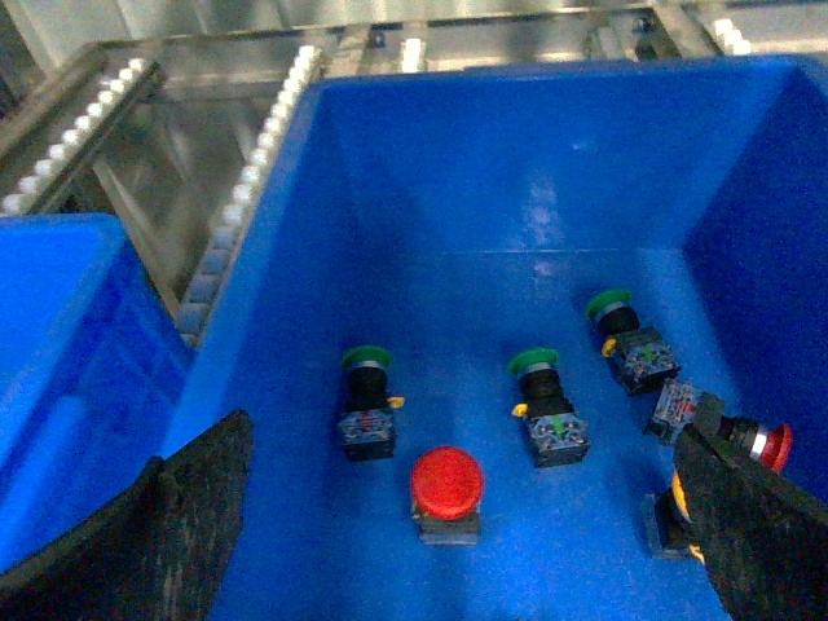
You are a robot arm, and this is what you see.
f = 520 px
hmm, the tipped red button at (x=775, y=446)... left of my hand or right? right
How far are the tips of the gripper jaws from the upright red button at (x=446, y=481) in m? 0.203
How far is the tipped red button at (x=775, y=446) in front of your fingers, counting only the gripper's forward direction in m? 0.155
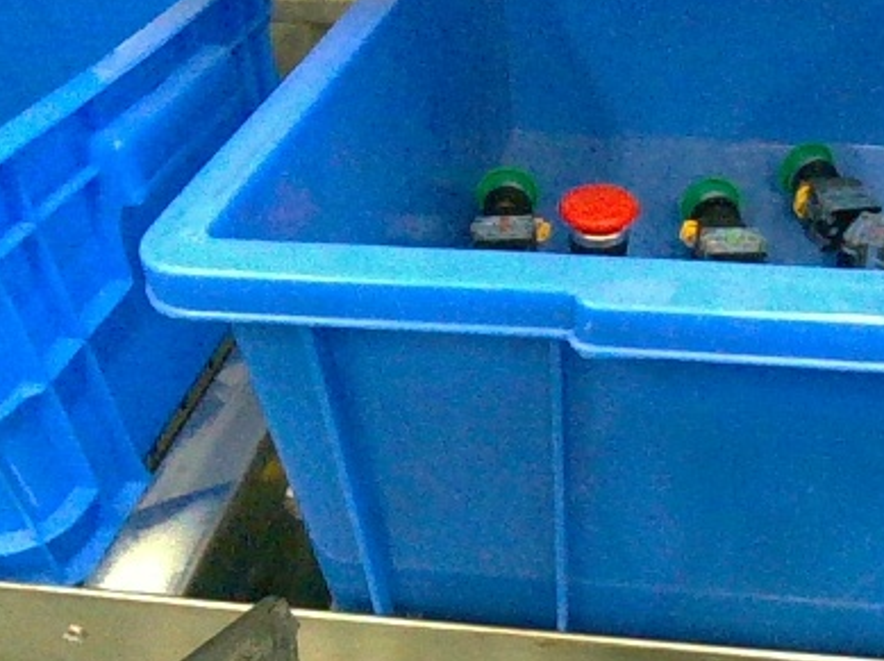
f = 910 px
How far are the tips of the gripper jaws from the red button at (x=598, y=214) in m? 0.434
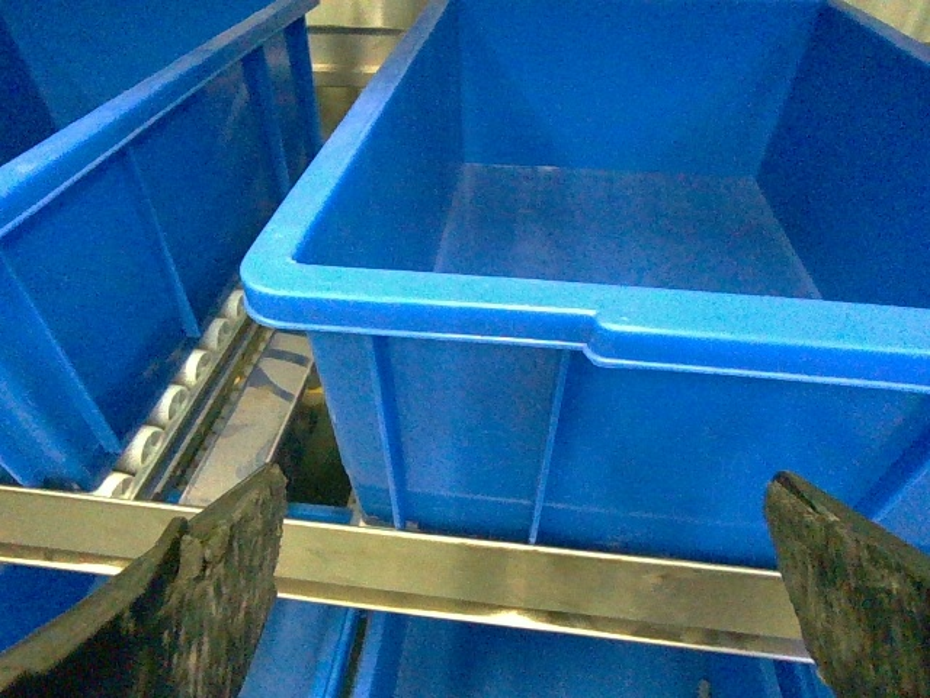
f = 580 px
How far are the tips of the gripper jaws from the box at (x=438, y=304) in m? 0.074
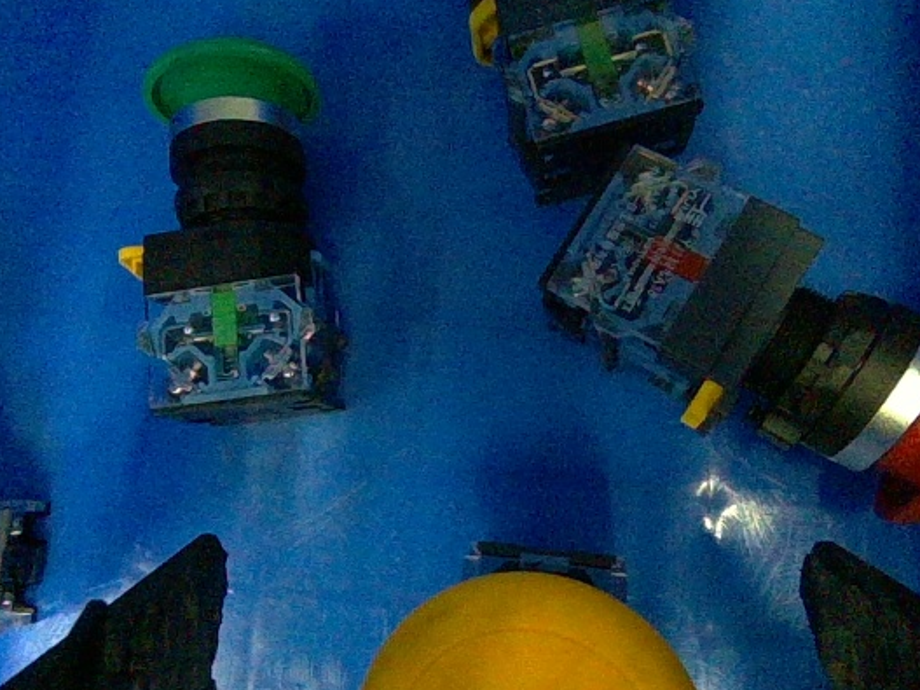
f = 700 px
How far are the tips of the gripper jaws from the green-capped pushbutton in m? 0.111
